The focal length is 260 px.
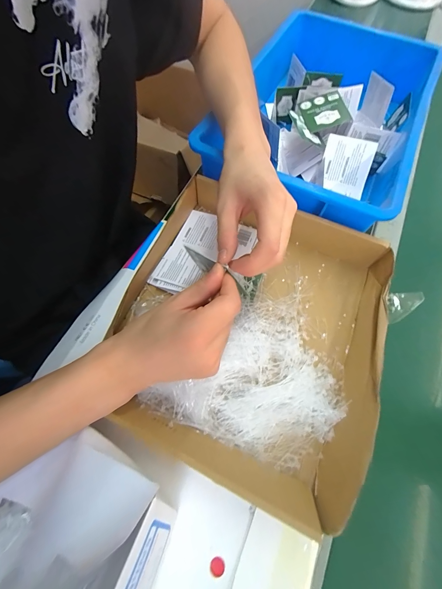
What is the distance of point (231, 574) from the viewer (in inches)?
9.21

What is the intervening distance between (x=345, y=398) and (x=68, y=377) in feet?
0.892

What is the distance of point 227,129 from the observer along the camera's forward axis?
0.280m

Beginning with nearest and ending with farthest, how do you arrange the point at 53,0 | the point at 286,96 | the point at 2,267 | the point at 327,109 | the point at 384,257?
the point at 53,0, the point at 2,267, the point at 384,257, the point at 327,109, the point at 286,96

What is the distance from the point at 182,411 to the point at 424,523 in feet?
4.393

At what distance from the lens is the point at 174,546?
240 millimetres

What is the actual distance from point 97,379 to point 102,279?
0.830 feet

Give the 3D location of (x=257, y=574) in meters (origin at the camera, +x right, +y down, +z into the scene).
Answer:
(0.033, 0.255, 0.234)

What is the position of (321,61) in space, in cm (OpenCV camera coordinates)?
(20.2, -46.9, 51.9)

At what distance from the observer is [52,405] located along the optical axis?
205 millimetres

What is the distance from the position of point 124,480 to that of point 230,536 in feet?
0.459

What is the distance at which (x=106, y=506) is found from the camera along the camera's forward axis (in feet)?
0.572

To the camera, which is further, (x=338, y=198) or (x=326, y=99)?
(x=326, y=99)

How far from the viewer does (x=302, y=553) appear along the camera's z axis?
0.783 ft

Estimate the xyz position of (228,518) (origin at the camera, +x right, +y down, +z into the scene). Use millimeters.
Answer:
(7, 221, 254)

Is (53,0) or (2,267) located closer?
(53,0)

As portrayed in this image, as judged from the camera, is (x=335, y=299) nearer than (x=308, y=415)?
No

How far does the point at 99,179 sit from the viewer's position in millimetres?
306

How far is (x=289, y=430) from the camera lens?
267mm

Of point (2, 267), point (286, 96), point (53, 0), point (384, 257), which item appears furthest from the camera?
point (286, 96)

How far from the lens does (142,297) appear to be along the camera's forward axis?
0.338 metres

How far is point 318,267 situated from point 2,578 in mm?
419

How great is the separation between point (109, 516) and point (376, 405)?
0.241 metres
